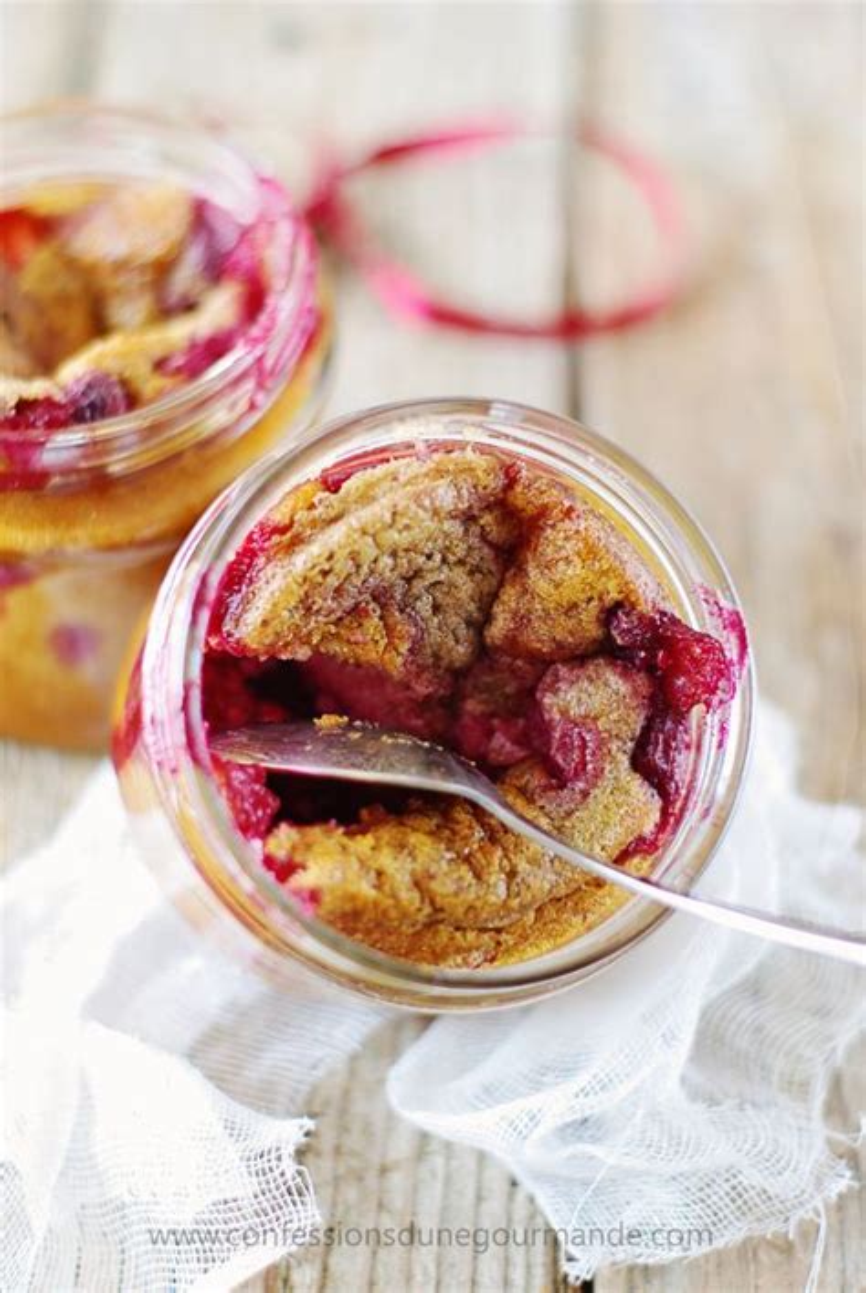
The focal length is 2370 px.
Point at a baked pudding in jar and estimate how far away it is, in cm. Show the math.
Pixel: (466, 665)
Opposite edges: (116, 753), (740, 643)
Size in the image = √((740 − 116)² + (753 − 643)²) = 634 px
Physical size ≈ 8.5 cm
Depth = focal length × physical size ÷ size in the image = 2370 × 8.5 ÷ 634 = 31.8 cm
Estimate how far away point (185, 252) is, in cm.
37.0
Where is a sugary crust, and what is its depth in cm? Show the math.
Pixel: (488, 680)
Opposite edges: (408, 461), (514, 957)
Size in the image = √((514 − 408)² + (957 − 461)²) = 507 px
Physical size ≈ 6.8 cm
Depth = focal length × physical size ÷ size in the image = 2370 × 6.8 ÷ 507 = 31.8 cm
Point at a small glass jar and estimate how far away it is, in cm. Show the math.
Pixel: (185, 762)
Opposite edges: (163, 877), (684, 515)
Size in the image = √((684 − 163)² + (877 − 515)²) = 634 px
Physical size ≈ 8.6 cm
Depth = focal length × physical size ÷ size in the image = 2370 × 8.6 ÷ 634 = 32.1 cm
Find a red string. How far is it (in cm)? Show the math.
Pixel: (466, 320)
Opposite edges: (309, 218), (682, 254)
Size in the image = √((682 − 309)² + (254 − 218)²) = 375 px
Physical size ≈ 7.0 cm
Depth = focal length × physical size ÷ size in the image = 2370 × 7.0 ÷ 375 = 44.2 cm
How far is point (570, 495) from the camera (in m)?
0.326
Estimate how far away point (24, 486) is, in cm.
33.7
